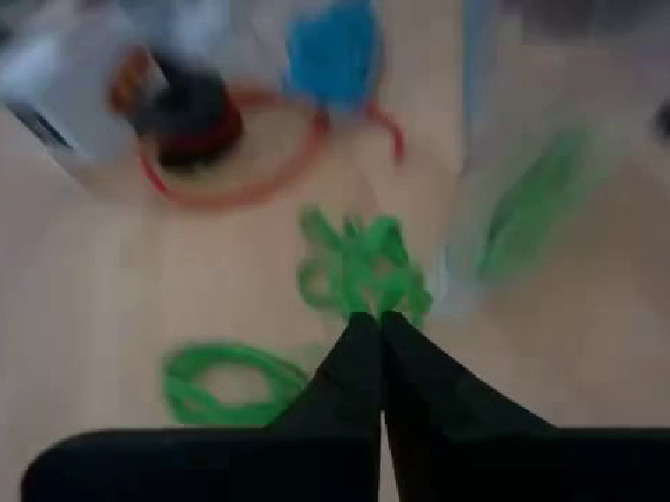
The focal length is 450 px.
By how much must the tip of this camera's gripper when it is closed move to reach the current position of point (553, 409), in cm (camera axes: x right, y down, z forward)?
(7.1, 4.0, 6.0)

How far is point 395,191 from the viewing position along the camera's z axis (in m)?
0.251

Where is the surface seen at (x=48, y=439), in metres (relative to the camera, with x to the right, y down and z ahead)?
(-0.138, 0.091, 0.217)

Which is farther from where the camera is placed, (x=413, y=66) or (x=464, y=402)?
(x=413, y=66)

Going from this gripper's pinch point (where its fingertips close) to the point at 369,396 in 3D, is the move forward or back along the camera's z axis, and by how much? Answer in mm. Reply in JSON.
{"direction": "back", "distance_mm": 43}

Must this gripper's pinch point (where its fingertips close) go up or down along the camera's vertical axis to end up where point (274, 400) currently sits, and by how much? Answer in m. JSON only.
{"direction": "down", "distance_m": 0.046}

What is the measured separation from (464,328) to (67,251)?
0.250 m

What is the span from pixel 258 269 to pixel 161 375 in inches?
2.80

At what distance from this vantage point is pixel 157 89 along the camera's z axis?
31.3cm

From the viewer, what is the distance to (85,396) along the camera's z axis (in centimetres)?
22.6

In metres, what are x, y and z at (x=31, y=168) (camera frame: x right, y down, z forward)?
(-0.242, -0.066, 0.363)

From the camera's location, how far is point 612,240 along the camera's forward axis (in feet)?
0.661

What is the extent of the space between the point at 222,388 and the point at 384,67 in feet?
0.783

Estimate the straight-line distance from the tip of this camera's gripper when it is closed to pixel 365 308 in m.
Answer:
0.104

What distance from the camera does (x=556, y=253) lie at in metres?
0.205

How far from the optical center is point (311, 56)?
0.284 metres

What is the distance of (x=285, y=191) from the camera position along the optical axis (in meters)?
0.273

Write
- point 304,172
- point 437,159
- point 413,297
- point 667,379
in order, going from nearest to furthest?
point 667,379
point 413,297
point 437,159
point 304,172

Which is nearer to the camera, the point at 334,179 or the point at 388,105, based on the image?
the point at 334,179

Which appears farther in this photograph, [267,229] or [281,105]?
[281,105]

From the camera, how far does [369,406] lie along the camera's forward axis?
2.50 inches

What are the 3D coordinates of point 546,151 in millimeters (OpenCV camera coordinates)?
(114, -54, 240)

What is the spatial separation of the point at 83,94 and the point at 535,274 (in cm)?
30.6

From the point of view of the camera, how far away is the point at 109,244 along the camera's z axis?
28.7 cm

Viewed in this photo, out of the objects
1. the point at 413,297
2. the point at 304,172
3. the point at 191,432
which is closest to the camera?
the point at 191,432

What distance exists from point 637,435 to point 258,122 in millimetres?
314

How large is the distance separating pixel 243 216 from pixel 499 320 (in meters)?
0.155
